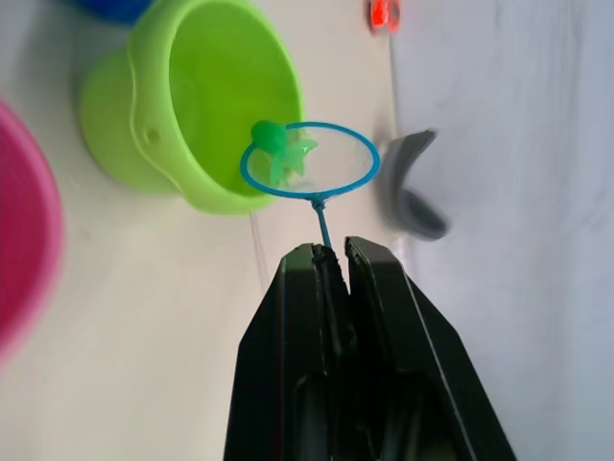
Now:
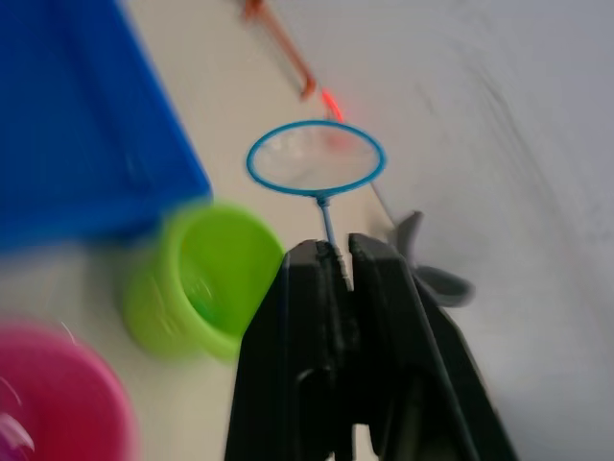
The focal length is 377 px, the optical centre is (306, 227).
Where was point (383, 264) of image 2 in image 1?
on the gripper
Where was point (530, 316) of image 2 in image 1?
[488, 268]
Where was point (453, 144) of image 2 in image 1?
[499, 70]
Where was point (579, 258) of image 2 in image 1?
[562, 232]
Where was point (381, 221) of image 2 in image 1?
[389, 127]
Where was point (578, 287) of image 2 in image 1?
[546, 258]
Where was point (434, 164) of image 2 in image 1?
[469, 85]
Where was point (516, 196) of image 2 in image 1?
[535, 150]
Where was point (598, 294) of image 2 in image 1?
[559, 269]
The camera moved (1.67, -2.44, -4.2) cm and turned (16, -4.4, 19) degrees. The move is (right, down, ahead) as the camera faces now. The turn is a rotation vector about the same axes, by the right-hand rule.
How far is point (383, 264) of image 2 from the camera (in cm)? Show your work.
Same point in image 1: it moves with the camera, so can't triangulate
Depth: about 7.1 cm
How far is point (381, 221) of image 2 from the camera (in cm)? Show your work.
Same point in image 1: (389, 127)
Lens distortion: small
Corrected for the turn = (389, 127) rotated by (-16, 4.4, -19) degrees = (396, 206)
Parallax in x = 396 - 381 = 15 px
Pixels from centre = 396 - 306 = 90 px
Depth = (focal length * move right - pixels from centre * move ahead) / parallax = (377 * 1.67 - 90 * (-4.2)) / 15 = (629.59 - (-378)) / 15 = 1007.59 / 15 = 67.2 cm
